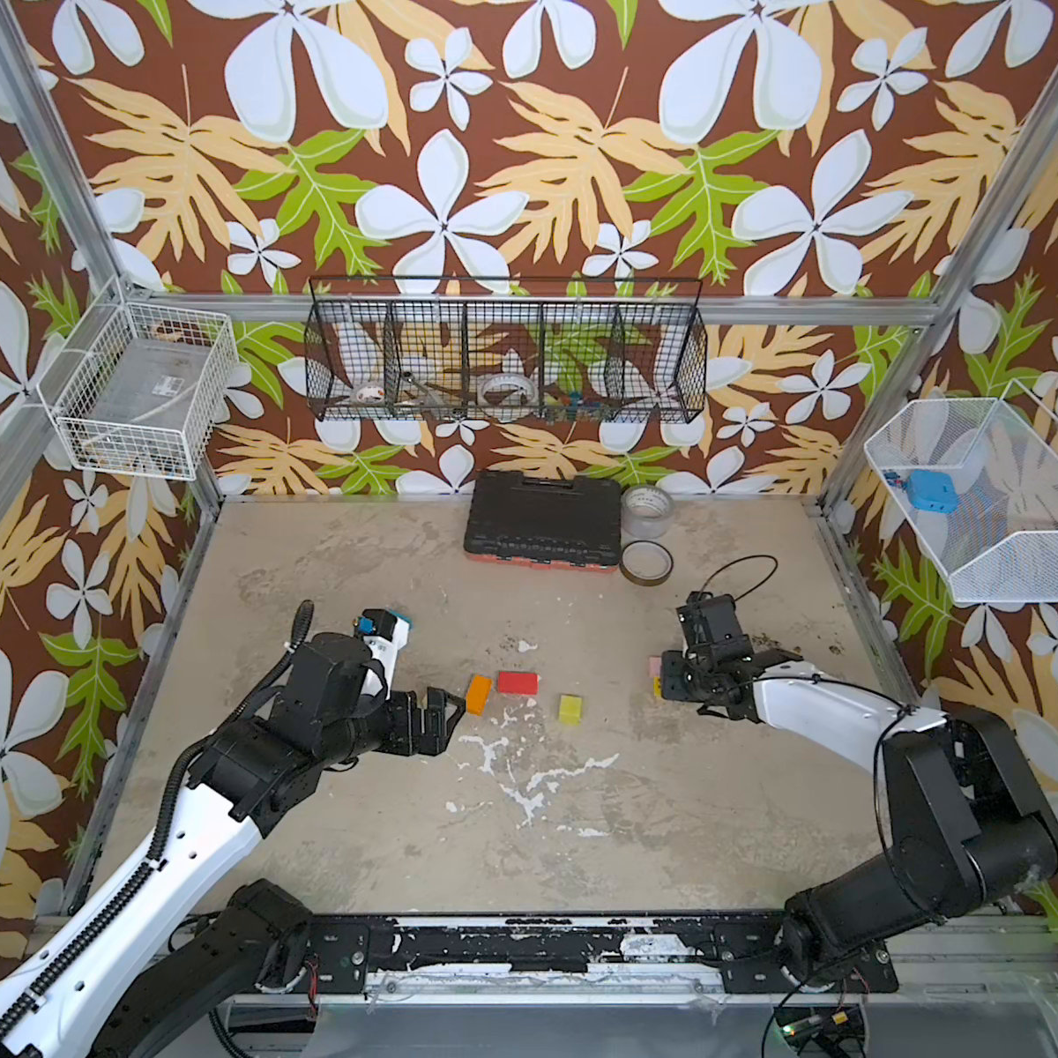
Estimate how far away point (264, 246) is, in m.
0.893
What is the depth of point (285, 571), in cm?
112.7
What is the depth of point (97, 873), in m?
0.828
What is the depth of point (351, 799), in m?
0.874
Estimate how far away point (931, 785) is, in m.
0.459
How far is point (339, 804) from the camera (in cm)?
88.3
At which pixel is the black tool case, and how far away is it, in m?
(514, 517), 1.149 m
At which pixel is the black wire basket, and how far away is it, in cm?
(414, 347), 99.1 cm
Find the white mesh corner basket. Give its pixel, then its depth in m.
(1008, 510), 0.831 m
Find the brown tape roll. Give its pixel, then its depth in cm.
(643, 562), 112.0 cm
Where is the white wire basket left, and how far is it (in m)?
(141, 387), 0.878 m
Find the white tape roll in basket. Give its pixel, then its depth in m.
(498, 387), 1.002 m
